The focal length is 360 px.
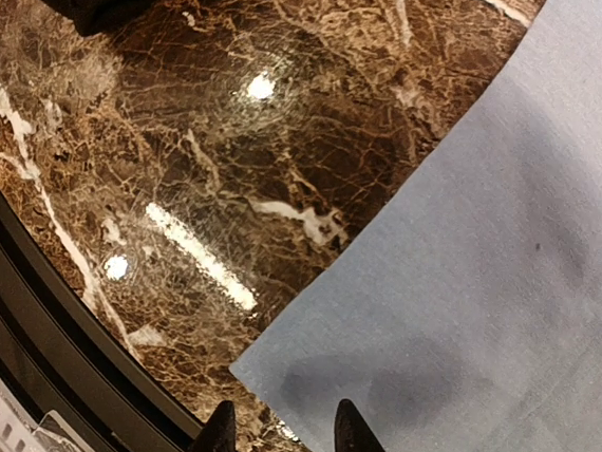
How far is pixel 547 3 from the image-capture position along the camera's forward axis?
10.6 centimetres

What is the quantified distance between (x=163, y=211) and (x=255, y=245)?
3.5 cm

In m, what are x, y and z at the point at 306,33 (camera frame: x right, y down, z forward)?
(0.003, -0.068, 0.115)

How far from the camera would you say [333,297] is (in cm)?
11.4

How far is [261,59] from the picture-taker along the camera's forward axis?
117 millimetres

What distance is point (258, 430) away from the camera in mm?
120

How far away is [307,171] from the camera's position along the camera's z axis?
0.382 ft

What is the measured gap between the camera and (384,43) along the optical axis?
0.11 metres

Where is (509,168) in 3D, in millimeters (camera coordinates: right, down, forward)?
(72, -20, 110)

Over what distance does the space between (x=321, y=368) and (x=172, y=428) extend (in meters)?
0.07

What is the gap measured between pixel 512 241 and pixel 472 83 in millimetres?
56

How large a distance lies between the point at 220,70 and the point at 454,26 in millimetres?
87

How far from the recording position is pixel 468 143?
0.11 meters

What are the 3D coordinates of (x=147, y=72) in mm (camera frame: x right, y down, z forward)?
(-57, -58, 120)

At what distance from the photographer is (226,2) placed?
11.7 centimetres

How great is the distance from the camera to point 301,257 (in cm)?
11.8

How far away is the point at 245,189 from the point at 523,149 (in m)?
0.10
